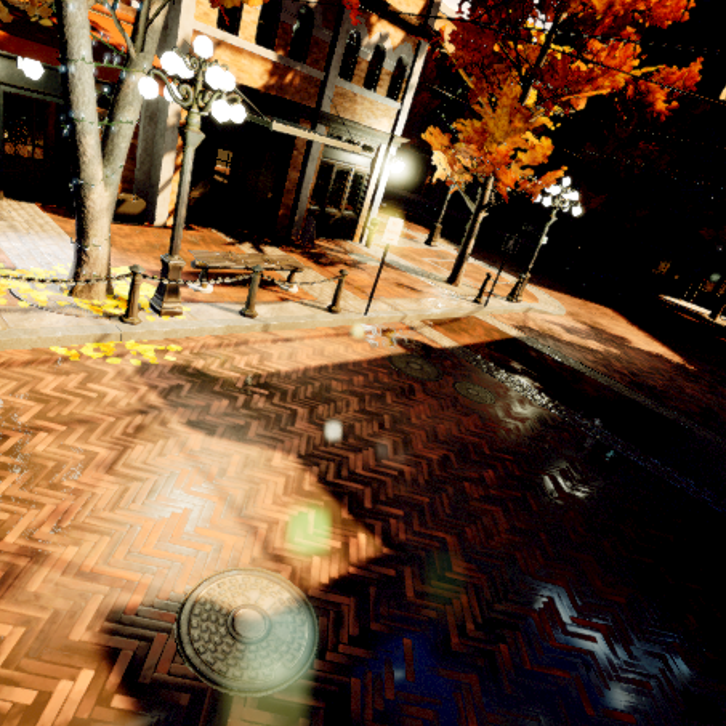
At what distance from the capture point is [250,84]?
12.1 meters

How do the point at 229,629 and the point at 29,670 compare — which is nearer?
the point at 29,670

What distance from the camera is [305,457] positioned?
18.9 feet

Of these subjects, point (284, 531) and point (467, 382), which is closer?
point (284, 531)

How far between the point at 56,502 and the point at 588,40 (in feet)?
44.8

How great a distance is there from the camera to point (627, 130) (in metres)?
26.2

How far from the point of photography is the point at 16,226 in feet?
29.9

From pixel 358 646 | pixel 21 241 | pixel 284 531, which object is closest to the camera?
pixel 358 646

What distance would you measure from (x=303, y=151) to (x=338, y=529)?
38.5 ft

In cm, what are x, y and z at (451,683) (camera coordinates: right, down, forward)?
(65, 240, 380)

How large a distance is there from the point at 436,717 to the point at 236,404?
399cm

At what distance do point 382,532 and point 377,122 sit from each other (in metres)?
13.3

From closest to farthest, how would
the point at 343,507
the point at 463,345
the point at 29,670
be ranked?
the point at 29,670
the point at 343,507
the point at 463,345

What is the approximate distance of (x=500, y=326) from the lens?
1340 cm

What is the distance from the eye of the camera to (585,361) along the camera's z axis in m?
12.7

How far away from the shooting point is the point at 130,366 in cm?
638

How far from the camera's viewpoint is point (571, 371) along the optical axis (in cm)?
1171

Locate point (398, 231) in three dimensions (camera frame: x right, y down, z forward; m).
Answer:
(0.65, -2.49, 9.81)

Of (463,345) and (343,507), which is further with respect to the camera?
(463,345)

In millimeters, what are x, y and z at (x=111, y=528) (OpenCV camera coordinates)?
(-2064, 1352, 4105)

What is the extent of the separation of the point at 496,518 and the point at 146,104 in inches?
427

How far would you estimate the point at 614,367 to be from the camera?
42.7 feet

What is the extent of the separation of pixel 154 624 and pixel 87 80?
609cm
